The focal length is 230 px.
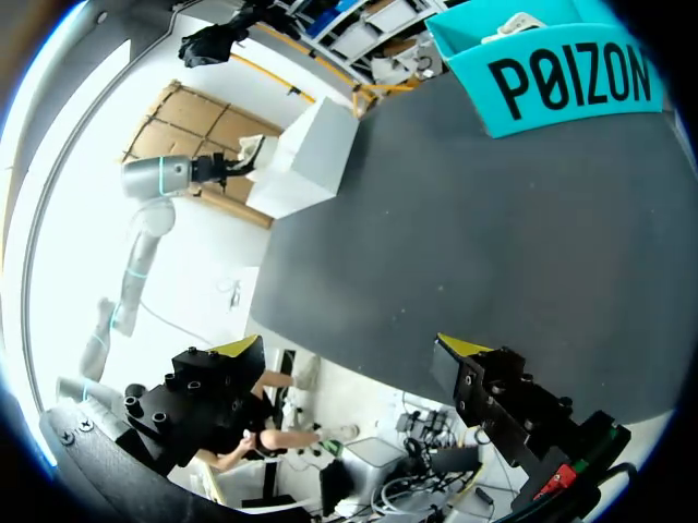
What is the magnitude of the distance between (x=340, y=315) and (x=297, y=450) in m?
1.654

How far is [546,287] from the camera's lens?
0.180 m

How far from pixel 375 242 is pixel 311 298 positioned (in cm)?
20.2

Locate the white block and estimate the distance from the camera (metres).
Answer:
(311,153), 0.523 metres

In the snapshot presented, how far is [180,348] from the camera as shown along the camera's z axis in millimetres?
1197

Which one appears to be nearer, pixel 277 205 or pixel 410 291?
pixel 410 291

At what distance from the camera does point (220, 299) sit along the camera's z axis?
1419 millimetres

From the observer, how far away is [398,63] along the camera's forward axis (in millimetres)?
1703

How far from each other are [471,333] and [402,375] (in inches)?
4.37

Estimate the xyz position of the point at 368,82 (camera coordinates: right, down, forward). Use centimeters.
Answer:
(20.1, -191.4, 196.4)

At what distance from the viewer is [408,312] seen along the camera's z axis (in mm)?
312

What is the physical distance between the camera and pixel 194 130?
1.175 metres

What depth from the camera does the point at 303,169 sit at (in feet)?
1.678

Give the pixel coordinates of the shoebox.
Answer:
(567, 75)

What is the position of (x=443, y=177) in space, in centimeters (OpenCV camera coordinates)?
(15.3, -13.3, 33.8)

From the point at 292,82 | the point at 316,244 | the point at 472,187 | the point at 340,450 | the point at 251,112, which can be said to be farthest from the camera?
the point at 292,82

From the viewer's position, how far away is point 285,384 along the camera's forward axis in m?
1.433

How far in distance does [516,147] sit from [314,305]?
1.583ft

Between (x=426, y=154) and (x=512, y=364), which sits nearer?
(x=512, y=364)
